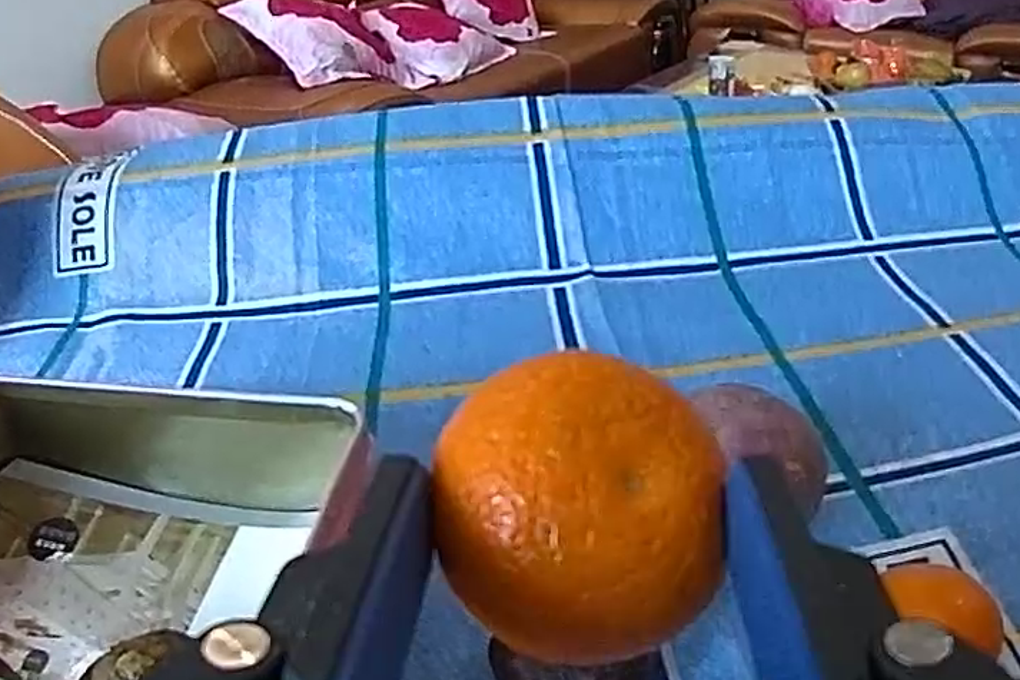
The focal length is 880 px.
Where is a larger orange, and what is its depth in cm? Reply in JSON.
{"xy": [574, 468], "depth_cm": 11.2}
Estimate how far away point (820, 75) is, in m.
2.022
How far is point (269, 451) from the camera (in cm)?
23.8
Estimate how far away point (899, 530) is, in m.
0.240
